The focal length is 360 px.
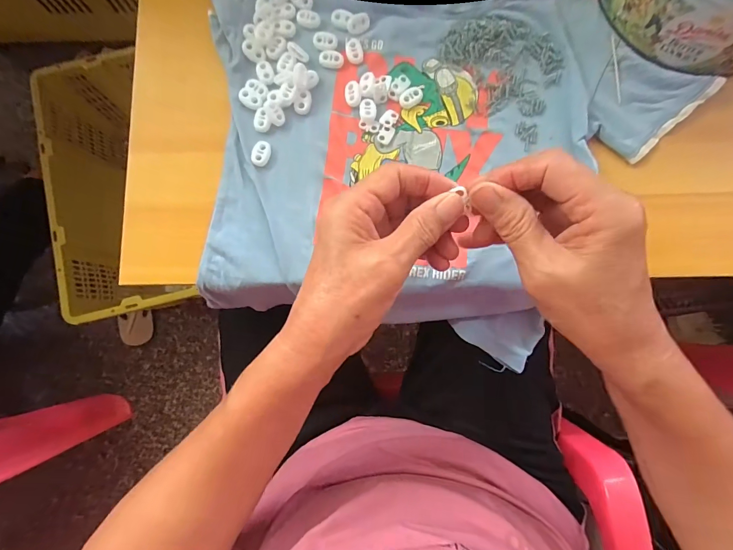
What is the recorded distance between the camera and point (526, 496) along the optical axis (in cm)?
32.9

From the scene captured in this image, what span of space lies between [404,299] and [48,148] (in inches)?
27.78

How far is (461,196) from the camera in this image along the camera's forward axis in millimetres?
215

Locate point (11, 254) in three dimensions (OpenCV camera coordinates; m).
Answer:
(-0.637, -0.037, 0.635)

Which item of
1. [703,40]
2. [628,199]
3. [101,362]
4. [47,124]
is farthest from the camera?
[101,362]

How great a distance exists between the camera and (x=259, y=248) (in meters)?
0.310

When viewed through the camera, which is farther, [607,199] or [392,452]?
[392,452]

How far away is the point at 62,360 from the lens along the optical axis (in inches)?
31.66

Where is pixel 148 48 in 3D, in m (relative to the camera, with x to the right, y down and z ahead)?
(-0.202, -0.211, 0.329)

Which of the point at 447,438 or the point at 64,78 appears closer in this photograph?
the point at 447,438

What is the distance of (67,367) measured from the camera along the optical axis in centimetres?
81.2

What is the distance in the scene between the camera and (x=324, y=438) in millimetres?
388

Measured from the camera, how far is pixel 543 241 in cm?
19.6

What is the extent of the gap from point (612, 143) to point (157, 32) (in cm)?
42.7

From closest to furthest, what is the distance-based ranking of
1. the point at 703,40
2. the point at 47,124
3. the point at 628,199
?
the point at 628,199 → the point at 703,40 → the point at 47,124

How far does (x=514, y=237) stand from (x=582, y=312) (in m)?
0.052

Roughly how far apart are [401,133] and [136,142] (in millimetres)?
238

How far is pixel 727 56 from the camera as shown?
0.307m

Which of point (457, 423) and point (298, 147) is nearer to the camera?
point (298, 147)

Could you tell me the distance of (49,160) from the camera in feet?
2.019

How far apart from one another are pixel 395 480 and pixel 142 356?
749 millimetres

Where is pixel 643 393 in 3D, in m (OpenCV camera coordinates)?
(0.150, 0.064, 0.196)

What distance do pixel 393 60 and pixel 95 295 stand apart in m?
0.654
